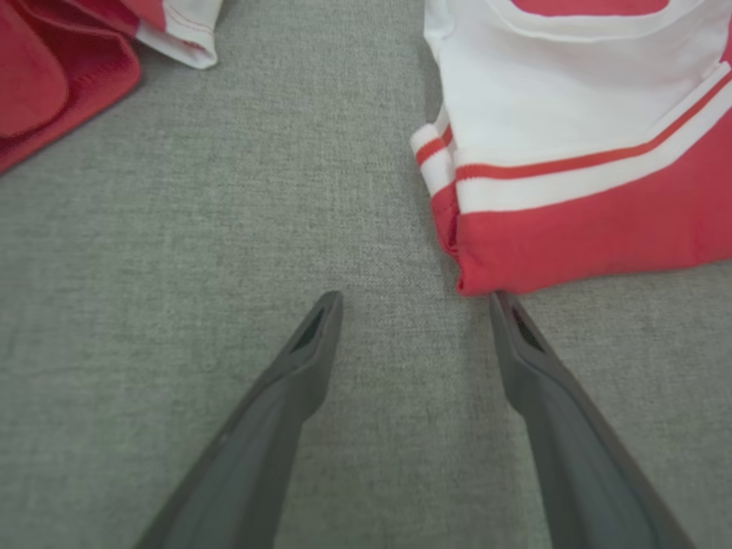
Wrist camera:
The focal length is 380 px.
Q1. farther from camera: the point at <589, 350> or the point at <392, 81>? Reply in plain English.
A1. The point at <392, 81> is further.

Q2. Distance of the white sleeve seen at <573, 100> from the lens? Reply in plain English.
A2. Around 11.7cm.

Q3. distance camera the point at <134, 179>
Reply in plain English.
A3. Maybe 10.9cm.

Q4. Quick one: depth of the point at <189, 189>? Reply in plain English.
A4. Approximately 10.9cm.

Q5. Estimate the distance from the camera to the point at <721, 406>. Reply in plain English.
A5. I'd say 9.9cm.

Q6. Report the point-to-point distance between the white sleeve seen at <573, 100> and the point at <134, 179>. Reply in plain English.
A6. It's about 13.9cm.

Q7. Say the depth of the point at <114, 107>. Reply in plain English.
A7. Somewhere near 11.8cm.

